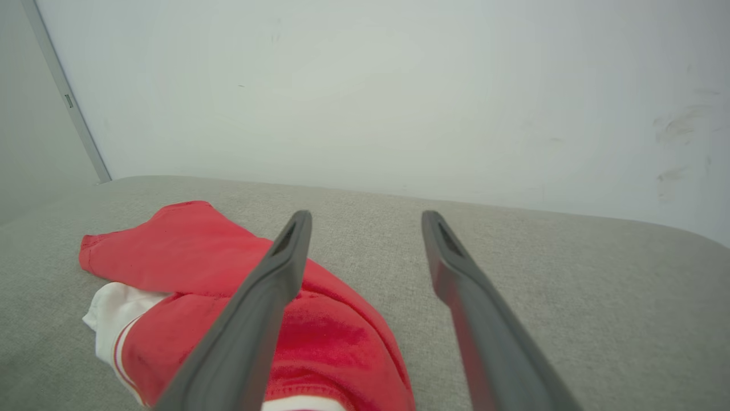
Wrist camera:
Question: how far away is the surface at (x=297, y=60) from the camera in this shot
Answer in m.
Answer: 0.565m

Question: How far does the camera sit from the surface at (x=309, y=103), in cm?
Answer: 59.5cm

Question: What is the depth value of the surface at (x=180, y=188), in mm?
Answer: 502mm

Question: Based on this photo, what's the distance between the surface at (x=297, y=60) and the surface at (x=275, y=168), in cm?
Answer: 25.5cm

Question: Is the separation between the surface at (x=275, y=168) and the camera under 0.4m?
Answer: No

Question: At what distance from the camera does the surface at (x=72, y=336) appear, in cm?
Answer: 22.4cm

